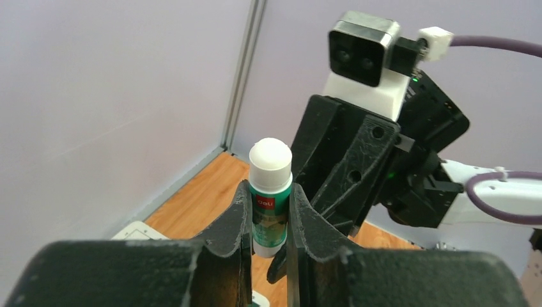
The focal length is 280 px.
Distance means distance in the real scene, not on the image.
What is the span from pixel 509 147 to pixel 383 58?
2.222 feet

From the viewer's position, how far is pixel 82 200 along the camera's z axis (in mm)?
448

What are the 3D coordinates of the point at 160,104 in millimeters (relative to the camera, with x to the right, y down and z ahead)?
(-222, -99, 531)

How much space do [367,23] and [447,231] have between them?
82.3cm

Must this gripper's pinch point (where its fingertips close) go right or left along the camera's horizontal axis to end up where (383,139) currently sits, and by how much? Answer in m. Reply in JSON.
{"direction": "right", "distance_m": 0.070}

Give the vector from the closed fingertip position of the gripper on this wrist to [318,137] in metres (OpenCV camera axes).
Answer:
(0.031, -0.030, 0.042)

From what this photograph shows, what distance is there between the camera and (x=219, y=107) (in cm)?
77.7

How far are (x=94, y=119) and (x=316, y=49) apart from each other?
0.518 meters

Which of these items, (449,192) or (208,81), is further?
(208,81)

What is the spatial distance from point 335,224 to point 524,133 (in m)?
0.687

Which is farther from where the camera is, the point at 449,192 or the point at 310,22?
the point at 310,22

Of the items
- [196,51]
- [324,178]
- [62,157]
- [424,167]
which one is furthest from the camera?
[196,51]

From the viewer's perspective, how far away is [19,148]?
32.0 cm

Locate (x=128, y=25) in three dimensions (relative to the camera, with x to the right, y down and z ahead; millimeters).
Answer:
(-208, -183, 384)

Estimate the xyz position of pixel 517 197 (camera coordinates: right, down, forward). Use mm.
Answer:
(248, 42, 281)

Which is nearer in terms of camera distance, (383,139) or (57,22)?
(383,139)

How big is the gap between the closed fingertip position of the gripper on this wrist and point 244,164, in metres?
0.705

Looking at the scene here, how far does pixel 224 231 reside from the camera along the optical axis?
0.273ft

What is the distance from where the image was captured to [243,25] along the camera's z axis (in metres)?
0.697

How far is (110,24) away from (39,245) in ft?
1.105

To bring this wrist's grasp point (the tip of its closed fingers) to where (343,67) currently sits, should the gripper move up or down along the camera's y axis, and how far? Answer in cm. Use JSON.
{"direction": "up", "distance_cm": 8.1}

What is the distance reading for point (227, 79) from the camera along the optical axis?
750 millimetres

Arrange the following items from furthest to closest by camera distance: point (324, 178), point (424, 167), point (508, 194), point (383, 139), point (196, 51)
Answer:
point (196, 51) > point (508, 194) > point (424, 167) > point (324, 178) > point (383, 139)

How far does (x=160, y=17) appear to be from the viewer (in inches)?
17.03

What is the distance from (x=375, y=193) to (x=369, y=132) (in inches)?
1.99

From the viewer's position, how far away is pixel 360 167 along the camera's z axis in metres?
0.178

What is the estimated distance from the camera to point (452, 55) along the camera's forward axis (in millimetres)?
603
